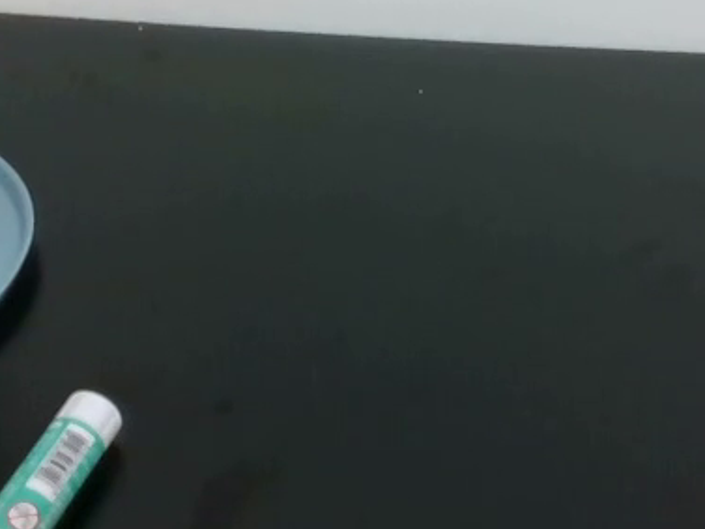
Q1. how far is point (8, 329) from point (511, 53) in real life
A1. 10.8 inches

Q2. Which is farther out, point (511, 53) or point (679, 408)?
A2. point (511, 53)

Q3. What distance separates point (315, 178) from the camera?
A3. 17.5 inches

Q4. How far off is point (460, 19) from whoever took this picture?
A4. 21.0 inches

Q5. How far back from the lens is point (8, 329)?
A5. 14.5 inches

